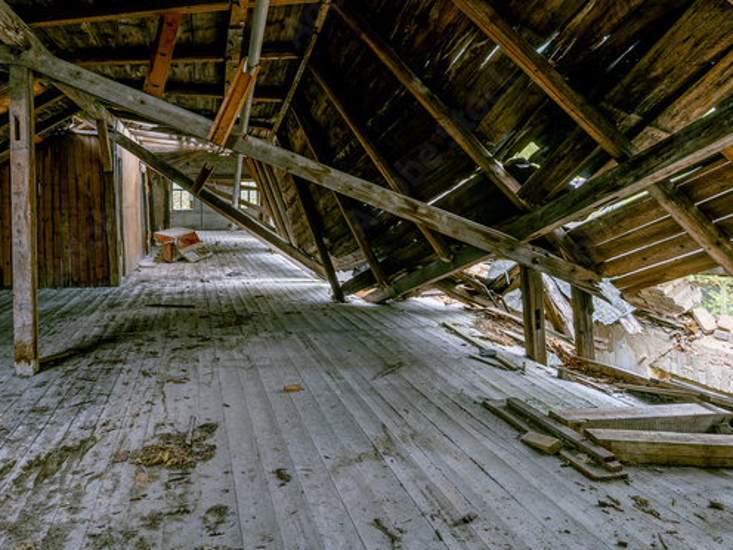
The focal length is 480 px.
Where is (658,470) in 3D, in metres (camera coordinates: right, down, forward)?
(1.54, 1.03, 3.38)

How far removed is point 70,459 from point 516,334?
517 cm

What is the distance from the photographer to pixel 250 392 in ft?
12.7

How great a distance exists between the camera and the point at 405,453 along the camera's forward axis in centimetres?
318

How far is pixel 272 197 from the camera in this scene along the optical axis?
321 inches

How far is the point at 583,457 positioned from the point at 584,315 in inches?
112

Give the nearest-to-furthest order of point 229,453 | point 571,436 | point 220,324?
1. point 229,453
2. point 571,436
3. point 220,324

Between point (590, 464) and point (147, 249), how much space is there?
39.7 feet

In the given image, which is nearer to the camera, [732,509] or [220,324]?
[732,509]

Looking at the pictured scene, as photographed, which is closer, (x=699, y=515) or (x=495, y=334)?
(x=699, y=515)

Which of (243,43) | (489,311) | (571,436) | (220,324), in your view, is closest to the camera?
(571,436)

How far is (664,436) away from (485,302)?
415 cm

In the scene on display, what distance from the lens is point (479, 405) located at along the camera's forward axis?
4098mm

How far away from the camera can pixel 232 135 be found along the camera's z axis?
4.01 m

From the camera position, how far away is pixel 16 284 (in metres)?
3.64

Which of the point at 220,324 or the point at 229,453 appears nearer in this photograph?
the point at 229,453

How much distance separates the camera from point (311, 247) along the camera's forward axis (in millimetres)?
8957

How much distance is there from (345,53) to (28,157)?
11.0 ft

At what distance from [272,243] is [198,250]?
610 cm

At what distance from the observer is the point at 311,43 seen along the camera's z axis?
4.60 m

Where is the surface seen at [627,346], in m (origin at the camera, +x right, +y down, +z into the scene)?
(4.09, 1.00, 9.54)

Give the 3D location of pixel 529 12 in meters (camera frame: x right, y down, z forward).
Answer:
(1.09, -1.90, 3.44)

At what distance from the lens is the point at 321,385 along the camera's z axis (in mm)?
4169
